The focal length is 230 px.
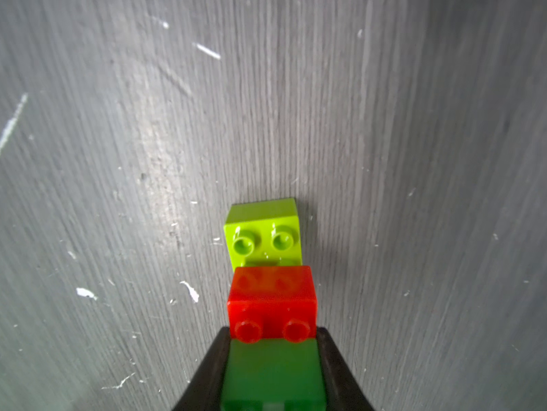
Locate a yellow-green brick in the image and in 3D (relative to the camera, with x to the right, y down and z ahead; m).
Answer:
(265, 235), at (-0.003, 0.011, 0.095)

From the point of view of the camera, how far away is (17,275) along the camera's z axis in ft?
0.429

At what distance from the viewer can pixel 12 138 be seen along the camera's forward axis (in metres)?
0.102

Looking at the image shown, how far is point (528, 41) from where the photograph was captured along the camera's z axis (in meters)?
0.085

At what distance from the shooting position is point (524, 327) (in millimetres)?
145

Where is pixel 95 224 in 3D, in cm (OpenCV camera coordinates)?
(-8.8, 0.9, 11.8)

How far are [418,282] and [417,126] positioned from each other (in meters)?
0.084

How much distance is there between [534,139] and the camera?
3.90 inches

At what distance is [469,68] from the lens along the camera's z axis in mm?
89

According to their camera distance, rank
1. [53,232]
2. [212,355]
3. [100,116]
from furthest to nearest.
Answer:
[53,232] > [100,116] > [212,355]

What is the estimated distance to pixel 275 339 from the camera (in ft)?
0.264

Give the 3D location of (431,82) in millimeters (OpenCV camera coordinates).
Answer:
(64, -46, 91)

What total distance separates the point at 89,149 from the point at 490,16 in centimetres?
16.7

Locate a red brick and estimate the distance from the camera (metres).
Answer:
(271,298), 0.078 metres

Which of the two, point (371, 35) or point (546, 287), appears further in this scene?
point (546, 287)

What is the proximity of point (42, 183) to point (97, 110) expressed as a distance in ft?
0.149

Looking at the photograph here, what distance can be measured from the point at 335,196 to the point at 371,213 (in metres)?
0.021

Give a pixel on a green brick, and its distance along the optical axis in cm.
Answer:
(271, 371), 7.2 cm

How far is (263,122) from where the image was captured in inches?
3.85

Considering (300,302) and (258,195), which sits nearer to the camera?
(300,302)
